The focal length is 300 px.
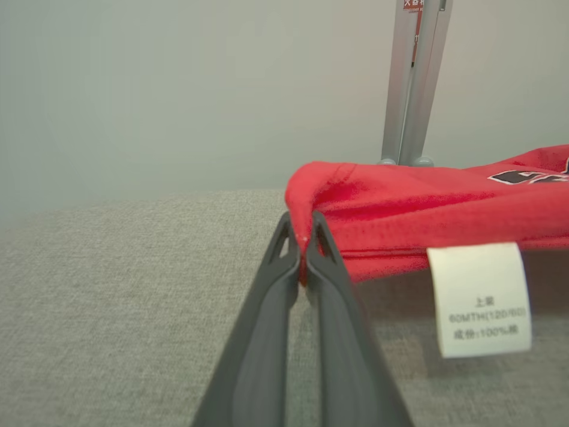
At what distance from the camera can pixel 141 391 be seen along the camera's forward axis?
0.117 meters

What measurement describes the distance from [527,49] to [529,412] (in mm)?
503

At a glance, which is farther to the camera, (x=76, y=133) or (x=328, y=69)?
(x=76, y=133)

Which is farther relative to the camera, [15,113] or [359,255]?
[15,113]

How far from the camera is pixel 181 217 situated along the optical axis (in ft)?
0.725

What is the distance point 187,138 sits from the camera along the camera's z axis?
52.3 centimetres

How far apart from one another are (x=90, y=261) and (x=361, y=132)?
0.432 m

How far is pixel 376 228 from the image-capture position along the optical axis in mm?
96

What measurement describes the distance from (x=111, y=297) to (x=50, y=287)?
44 millimetres

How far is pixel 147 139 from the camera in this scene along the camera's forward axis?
530mm

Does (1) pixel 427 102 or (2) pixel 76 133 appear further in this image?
(2) pixel 76 133

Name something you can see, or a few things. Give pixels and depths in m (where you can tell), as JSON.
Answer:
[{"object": "red garment", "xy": [449, 202]}, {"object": "small label", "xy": [479, 298]}, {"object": "pale wall", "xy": [150, 88], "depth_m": 0.475}]

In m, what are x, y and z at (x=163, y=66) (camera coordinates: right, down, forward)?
(-0.187, -0.230, 0.452)

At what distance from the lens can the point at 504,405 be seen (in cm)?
9.8

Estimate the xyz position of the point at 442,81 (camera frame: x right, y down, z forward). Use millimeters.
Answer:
(244, -203, 430)

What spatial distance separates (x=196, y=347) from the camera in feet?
0.427

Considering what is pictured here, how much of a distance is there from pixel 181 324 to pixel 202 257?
0.046 metres

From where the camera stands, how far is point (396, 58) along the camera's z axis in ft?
1.371
